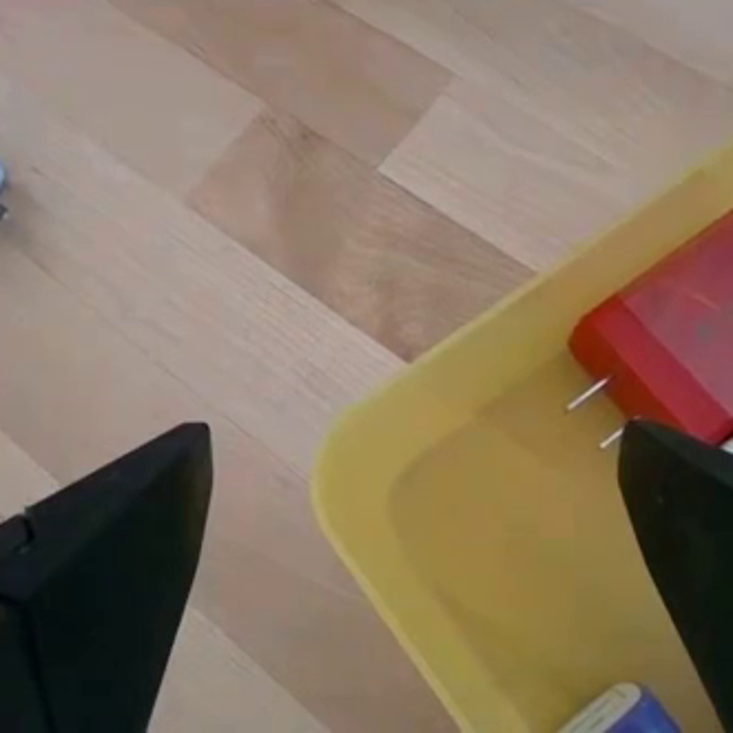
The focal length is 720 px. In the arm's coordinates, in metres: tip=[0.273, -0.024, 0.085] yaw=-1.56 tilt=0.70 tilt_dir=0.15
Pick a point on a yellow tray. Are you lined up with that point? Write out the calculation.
Yellow tray: at (466, 501)
Spot straight below the gripper: (440, 515)
Gap right in the image: about 0.007 m
Gap up in the image: about 0.004 m
Image right, in the arm's axes = (cos(yaw), sin(yaw)) = (cos(-1.56), sin(-1.56)) = (0.011, -1.000)
Image up, in the arm's axes = (-sin(yaw), cos(yaw)) = (1.000, 0.011)
Move = gap right * image right + gap up * image up = 0.007 * (0.011, -1.000) + 0.004 * (1.000, 0.011) = (0.004, -0.007) m
New position = tip + move = (0.273, -0.024) + (0.004, -0.007) = (0.277, -0.031) m
Length of the move = sqrt(0.004^2 + (-0.007)^2) = 0.008 m
Lined up (within 0.02 m)? 0.008 < 0.02, so yes
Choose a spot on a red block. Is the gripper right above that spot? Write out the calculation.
Red block: at (711, 333)
Spot straight below the gripper: (440, 515)
Gap right in the image: about 0.070 m
Gap up in the image: about 0.042 m
Image right, in the arm's axes = (cos(yaw), sin(yaw)) = (cos(-1.56), sin(-1.56)) = (0.011, -1.000)
Image up, in the arm's axes = (-sin(yaw), cos(yaw)) = (1.000, 0.011)
Move = gap right * image right + gap up * image up = 0.070 * (0.011, -1.000) + 0.042 * (1.000, 0.011) = (0.043, -0.070) m
New position = tip + move = (0.273, -0.024) + (0.043, -0.070) = (0.316, -0.094) m
Length of the move = sqrt(0.043^2 + (-0.070)^2) = 0.082 m
Lined up (within 0.02 m)? 0.082 >= 0.02, so no
